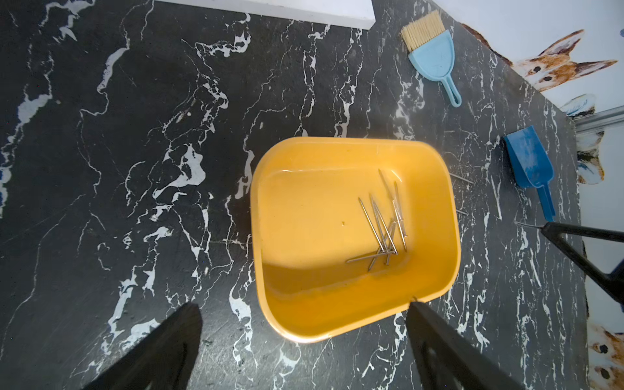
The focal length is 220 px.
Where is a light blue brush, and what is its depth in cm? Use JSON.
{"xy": [425, 35], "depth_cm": 36.8}
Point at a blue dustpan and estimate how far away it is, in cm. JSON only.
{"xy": [432, 58], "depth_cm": 37.0}
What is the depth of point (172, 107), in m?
0.215
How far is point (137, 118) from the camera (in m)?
0.202
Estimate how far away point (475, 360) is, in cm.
6.5
